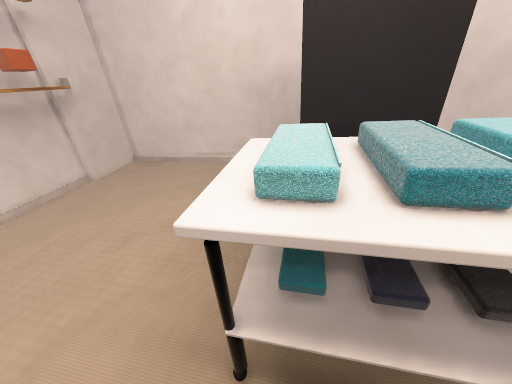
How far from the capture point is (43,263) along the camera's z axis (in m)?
1.65

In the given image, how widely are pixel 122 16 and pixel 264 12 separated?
191.0cm

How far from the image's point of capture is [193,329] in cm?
112.8

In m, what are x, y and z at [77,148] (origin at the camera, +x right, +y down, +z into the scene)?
(-2.421, -0.590, 2.884)

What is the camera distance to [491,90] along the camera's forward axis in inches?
93.19

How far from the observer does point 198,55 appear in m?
2.84

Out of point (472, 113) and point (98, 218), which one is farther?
point (472, 113)

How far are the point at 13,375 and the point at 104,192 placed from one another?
208.8cm

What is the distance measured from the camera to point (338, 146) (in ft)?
3.17

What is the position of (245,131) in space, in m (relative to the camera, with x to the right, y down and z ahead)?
(-0.158, -0.908, 3.191)

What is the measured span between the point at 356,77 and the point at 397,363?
127.2cm

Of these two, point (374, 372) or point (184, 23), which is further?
point (184, 23)

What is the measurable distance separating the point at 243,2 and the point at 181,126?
5.912 ft

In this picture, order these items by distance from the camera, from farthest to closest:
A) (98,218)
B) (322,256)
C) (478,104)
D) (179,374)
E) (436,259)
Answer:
(478,104) → (98,218) → (179,374) → (322,256) → (436,259)

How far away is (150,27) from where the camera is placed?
2.80 meters

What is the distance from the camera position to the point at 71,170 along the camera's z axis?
287.8cm

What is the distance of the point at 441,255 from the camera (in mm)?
401

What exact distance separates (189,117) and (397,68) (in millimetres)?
2835

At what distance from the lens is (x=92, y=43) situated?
299.6cm

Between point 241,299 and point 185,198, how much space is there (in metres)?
1.77

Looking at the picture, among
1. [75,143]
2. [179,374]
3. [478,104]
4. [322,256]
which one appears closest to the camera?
[322,256]

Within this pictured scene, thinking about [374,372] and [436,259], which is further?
[374,372]

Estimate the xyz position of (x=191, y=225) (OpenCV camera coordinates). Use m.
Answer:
(-0.155, 0.081, 0.512)
